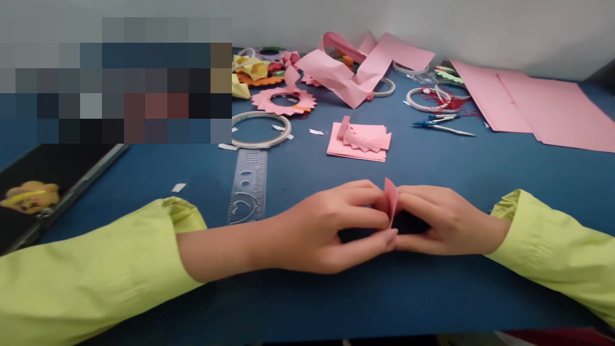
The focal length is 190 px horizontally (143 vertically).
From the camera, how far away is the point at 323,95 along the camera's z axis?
1.100ft

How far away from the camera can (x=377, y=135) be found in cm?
25.9

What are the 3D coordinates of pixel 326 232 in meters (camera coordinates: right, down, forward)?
(0.015, 0.056, 0.135)

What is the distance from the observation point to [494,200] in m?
0.186

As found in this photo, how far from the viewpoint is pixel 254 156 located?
10.53 inches

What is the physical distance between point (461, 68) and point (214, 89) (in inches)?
20.72

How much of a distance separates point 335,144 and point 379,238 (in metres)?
0.173

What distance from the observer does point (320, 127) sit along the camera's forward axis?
28.8 centimetres

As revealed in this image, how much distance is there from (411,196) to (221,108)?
1.083 ft

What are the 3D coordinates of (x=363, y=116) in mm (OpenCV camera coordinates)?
(94, -128, 298)

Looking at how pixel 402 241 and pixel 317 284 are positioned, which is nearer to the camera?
pixel 402 241

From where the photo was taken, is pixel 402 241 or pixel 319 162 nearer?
pixel 402 241

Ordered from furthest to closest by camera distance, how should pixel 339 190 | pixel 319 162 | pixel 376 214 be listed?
1. pixel 319 162
2. pixel 339 190
3. pixel 376 214

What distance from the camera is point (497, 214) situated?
0.582 feet

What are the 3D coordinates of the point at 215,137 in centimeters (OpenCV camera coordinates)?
(-14.2, -7.6, 34.3)

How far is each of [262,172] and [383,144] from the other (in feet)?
0.556

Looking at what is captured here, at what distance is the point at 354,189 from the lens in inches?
6.30

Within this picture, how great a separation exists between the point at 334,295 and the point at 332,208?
116 mm

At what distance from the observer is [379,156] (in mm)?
246

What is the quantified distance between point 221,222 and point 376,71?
1.330 ft

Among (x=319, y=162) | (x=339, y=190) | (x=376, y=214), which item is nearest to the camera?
(x=376, y=214)

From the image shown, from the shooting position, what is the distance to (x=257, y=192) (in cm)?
23.5

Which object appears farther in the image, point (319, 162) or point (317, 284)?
point (319, 162)
